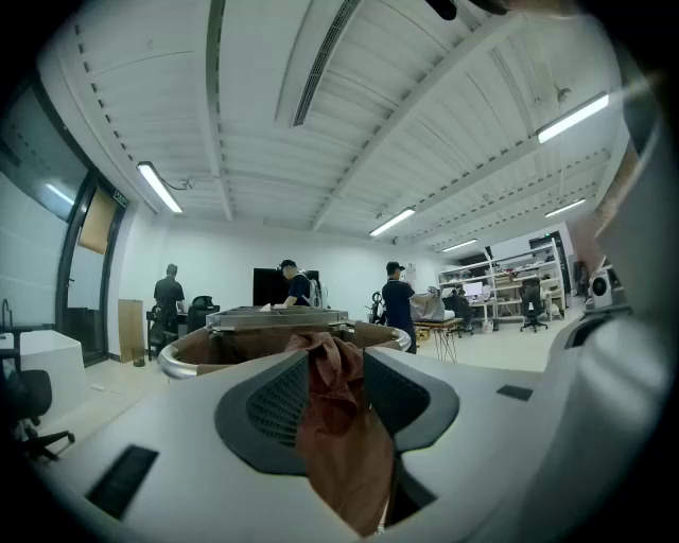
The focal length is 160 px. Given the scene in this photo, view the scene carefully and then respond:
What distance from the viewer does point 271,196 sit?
264.8 cm

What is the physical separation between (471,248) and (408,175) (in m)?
4.65

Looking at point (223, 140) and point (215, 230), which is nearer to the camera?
point (223, 140)

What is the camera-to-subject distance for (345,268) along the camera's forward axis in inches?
156.73

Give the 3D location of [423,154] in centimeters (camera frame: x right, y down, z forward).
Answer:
(119.6, -164.7, 181.6)

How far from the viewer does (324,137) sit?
1.59 meters

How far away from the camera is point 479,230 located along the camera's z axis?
14.460 feet

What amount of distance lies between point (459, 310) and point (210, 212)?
20.626ft

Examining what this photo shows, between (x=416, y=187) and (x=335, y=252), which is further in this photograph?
(x=335, y=252)

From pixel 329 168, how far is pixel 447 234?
4.62m

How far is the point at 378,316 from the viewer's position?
8.071ft

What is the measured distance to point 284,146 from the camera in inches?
65.30

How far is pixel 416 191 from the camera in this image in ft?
8.87

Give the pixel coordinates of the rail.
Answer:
(175, 365)

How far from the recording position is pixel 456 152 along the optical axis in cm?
168.3

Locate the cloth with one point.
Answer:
(337,415)

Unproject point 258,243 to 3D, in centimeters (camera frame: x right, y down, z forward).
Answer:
(-172.2, -57.6, 317.1)

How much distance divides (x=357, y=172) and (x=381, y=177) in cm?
59.9

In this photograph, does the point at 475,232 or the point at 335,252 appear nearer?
the point at 335,252
